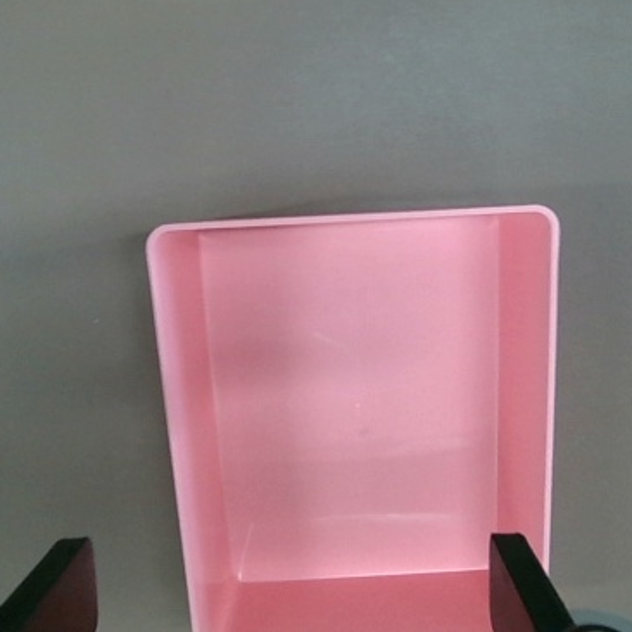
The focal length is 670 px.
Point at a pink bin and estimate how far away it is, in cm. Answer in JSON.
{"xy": [358, 361], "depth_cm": 51.0}
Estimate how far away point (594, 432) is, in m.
0.53
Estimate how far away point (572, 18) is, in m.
0.45
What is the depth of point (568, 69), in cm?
45.9
